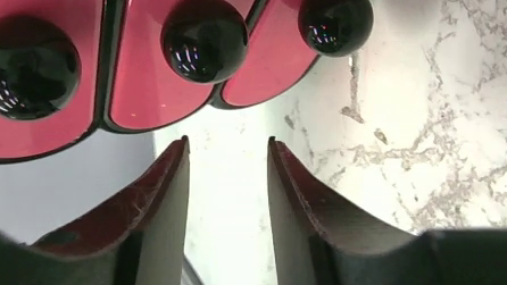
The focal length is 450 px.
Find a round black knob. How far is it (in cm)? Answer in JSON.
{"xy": [23, 60], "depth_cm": 12.1}
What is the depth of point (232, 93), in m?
0.237
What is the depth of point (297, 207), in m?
0.090
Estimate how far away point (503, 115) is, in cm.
16.3
